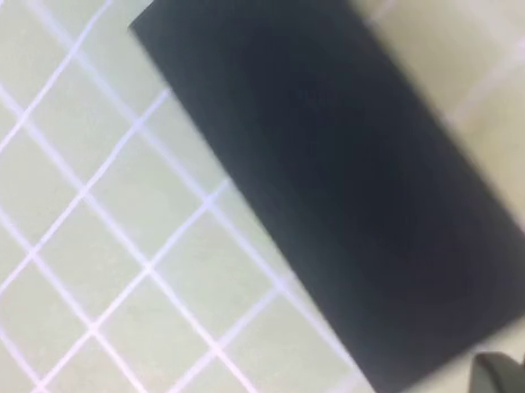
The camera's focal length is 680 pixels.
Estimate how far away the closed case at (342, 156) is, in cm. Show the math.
Physical size ≈ 6.7 cm
Edges: (256, 216), (424, 101)
Size in pixels = √((424 − 256)² + (216 − 101)²) = 204 px
Distance from the camera = focal length × physical size / size in pixels = 680 × 6.7 / 204 = 22.3 cm
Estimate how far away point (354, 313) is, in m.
0.23
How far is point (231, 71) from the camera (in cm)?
24.1
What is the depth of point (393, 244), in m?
0.22
